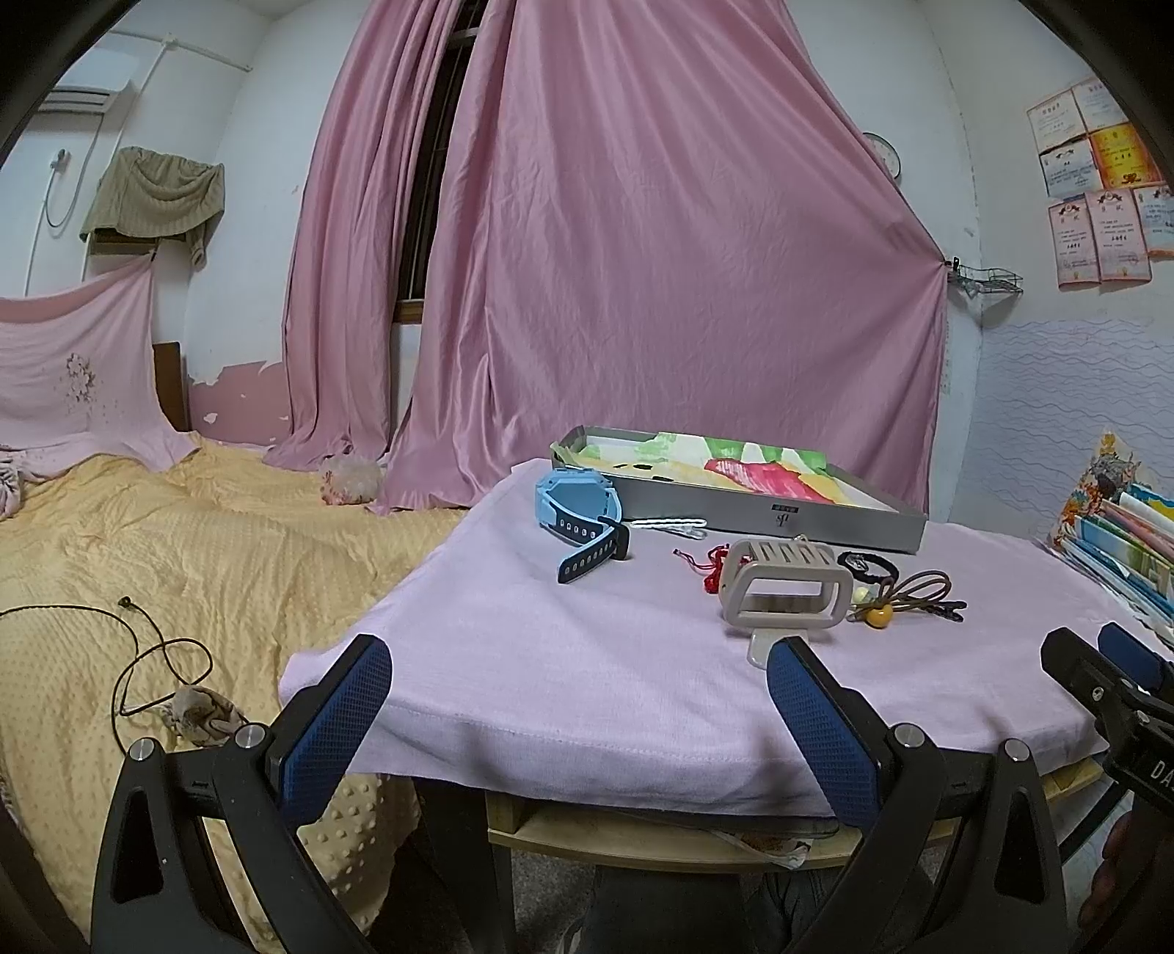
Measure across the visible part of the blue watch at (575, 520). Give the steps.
Actual size ≈ 5.0 cm
Edge pixels: (549, 530), (620, 506)
Size in pixels = √((620 - 549)² + (530 - 506)²) = 75 px
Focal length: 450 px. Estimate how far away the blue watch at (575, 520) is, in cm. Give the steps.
Depth = focal length × actual size / size in pixels = 450 × 5.0 / 75 = 30.0 cm
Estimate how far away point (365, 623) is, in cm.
18.6
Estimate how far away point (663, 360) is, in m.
1.130
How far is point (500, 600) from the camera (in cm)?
21.9
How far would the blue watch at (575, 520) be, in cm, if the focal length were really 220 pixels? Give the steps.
Depth = focal length × actual size / size in pixels = 220 × 5.0 / 75 = 14.7 cm
